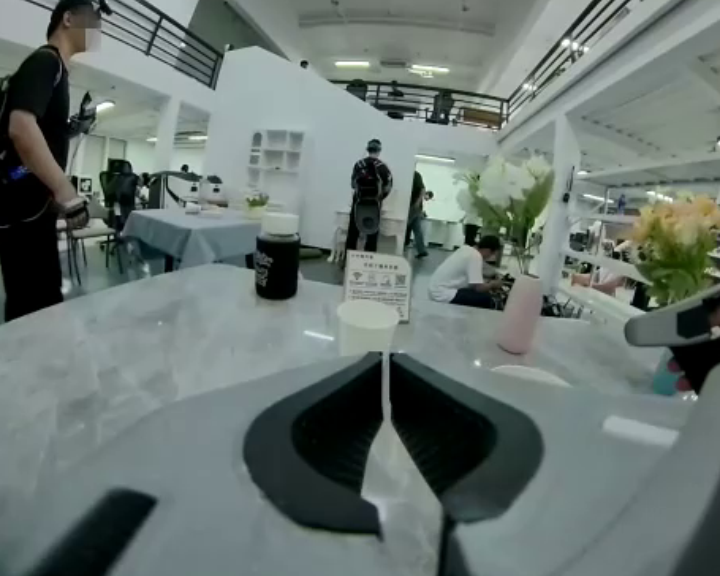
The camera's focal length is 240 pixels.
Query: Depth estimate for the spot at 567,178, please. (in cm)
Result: 196.7 cm
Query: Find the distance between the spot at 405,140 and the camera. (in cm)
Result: 313.9 cm
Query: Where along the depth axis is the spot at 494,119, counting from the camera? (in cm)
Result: 381.3 cm
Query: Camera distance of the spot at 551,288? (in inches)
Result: 93.5 in
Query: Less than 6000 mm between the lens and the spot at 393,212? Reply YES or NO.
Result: YES
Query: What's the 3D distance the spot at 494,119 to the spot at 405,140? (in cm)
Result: 265.8 cm
